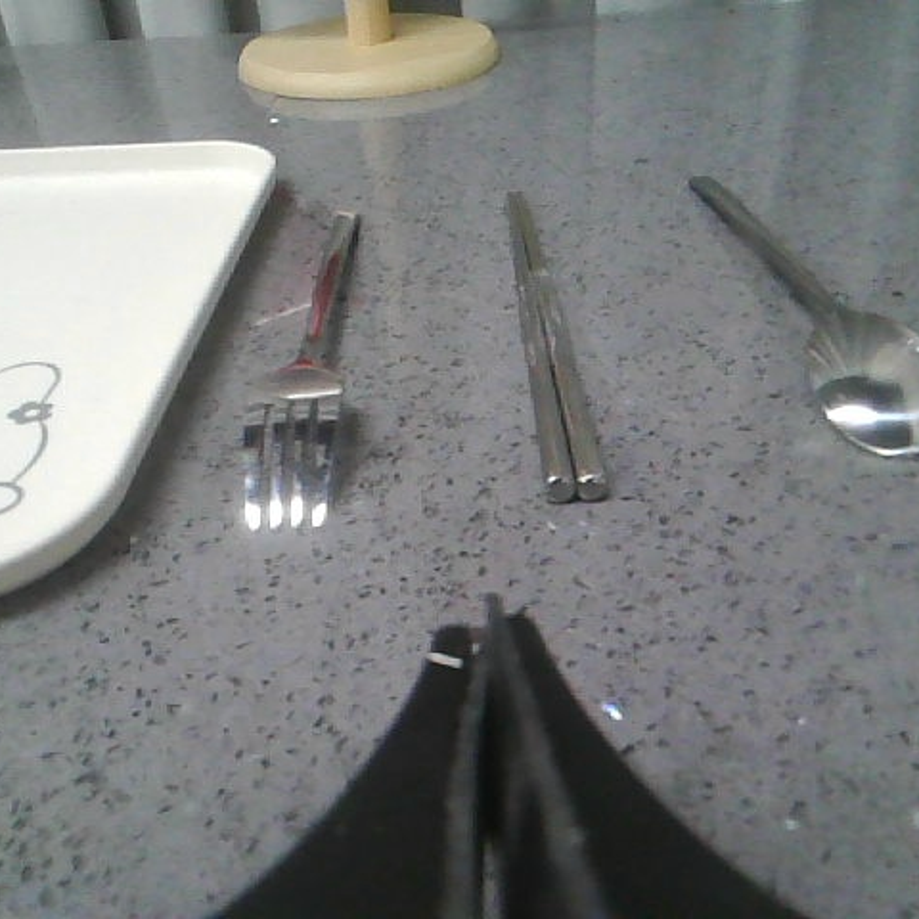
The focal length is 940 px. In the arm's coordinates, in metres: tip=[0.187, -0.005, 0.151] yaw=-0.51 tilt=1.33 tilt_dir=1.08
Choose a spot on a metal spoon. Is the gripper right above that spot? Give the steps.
Metal spoon: pixel (862, 362)
Going straight down, the gripper lands at: (523, 897)
Gap right in the picture ≈ 0.096 m
Gap up in the picture ≈ 0.141 m
Picture right, in the arm's axes = (cos(yaw), sin(yaw)) = (cos(-0.51), sin(-0.51)) = (0.873, -0.488)
Picture up, in the arm's axes = (-sin(yaw), cos(yaw)) = (0.488, 0.873)
Move = gap right × picture right + gap up × picture up = 0.096 × (0.873, -0.488) + 0.141 × (0.488, 0.873) = (0.153, 0.076) m
Goal = tip + move = (0.187, -0.005) + (0.153, 0.076) = (0.340, 0.071) m
Length of the move = √(0.153² + 0.076²) = 0.171 m
Lined up (within 0.02 m)? 0.171 ≥ 0.02, so no
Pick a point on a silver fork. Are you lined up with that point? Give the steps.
Silver fork: pixel (303, 381)
Going straight down, the gripper lands at: (523, 897)
Gap right in the picture ≈ -0.049 m
Gap up in the picture ≈ 0.128 m
Picture right, in the arm's axes = (cos(yaw), sin(yaw)) = (cos(-0.51), sin(-0.51)) = (0.873, -0.488)
Picture up, in the arm's axes = (-sin(yaw), cos(yaw)) = (0.488, 0.873)
Move = gap right × picture right + gap up × picture up = -0.049 × (0.873, -0.488) + 0.128 × (0.488, 0.873) = (0.020, 0.136) m
Goal = tip + move = (0.187, -0.005) + (0.020, 0.136) = (0.207, 0.131) m
Length of the move = √(0.020² + 0.136²) = 0.137 m
Lined up (within 0.02 m)? 0.137 ≥ 0.02, so no
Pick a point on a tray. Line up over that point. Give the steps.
Tray: pixel (2, 324)
Going straight down, the gripper lands at: (523, 897)
Gap right in the picture ≈ -0.156 m
Gap up in the picture ≈ 0.190 m
Picture right, in the arm's axes = (cos(yaw), sin(yaw)) = (cos(-0.51), sin(-0.51)) = (0.873, -0.488)
Picture up, in the arm's axes = (-sin(yaw), cos(yaw)) = (0.488, 0.873)
Move = gap right × picture right + gap up × picture up = -0.156 × (0.873, -0.488) + 0.190 × (0.488, 0.873) = (-0.043, 0.242) m
Goal = tip + move = (0.187, -0.005) + (-0.043, 0.242) = (0.144, 0.237) m
Length of the move = √((-0.043)² + 0.242²) = 0.246 m
Lined up already (within 0.02 m)? 0.246 ≥ 0.02, so no
